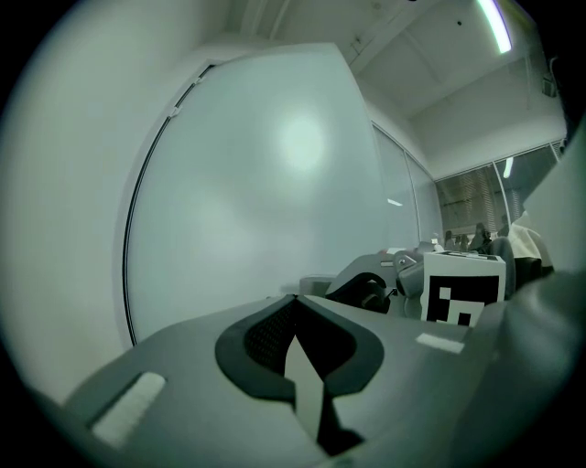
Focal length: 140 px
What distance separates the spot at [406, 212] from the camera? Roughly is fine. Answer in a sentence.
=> Seen from the camera, the spot at [406, 212] lies at a depth of 42 inches.
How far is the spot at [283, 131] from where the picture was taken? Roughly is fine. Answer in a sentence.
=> The spot at [283, 131] has a depth from the camera of 25 inches.
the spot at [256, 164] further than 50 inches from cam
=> No.
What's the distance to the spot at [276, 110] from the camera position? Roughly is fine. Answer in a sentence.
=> The spot at [276, 110] sits 25 inches from the camera.
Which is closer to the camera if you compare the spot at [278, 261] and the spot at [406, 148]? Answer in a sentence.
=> Measured from the camera, the closer of the spot at [278, 261] and the spot at [406, 148] is the spot at [278, 261].
